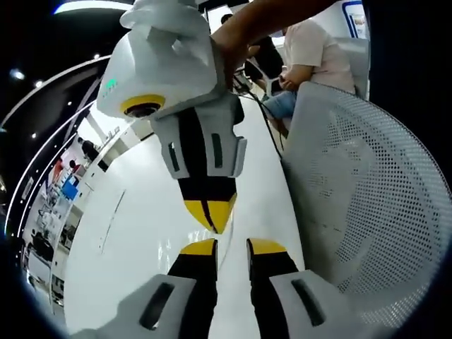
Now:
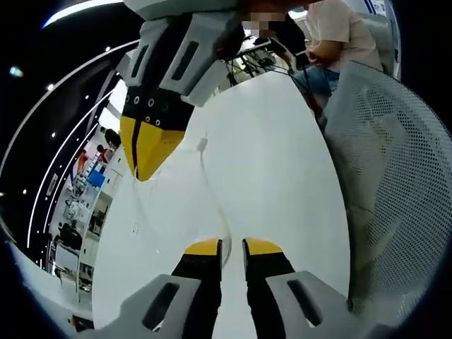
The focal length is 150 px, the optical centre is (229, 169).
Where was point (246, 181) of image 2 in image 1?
hidden
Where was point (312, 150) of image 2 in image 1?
[268, 176]
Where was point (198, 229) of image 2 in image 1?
[156, 249]
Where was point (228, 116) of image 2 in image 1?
hidden
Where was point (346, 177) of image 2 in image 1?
[302, 202]
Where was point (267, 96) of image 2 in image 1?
hidden
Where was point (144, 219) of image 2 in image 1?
[110, 236]
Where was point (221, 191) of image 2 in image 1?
[178, 214]
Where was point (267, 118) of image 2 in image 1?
hidden
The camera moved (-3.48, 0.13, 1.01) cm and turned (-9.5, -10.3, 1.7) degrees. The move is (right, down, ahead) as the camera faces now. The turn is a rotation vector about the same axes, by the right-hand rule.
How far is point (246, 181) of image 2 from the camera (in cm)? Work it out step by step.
Match in image 1: hidden, so can't triangulate
Depth ~ 30.4 cm
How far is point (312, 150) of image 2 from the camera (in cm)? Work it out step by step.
Match in image 1: (268, 176)
Lens distortion: too large to triangulate
Depth ~ 25.6 cm
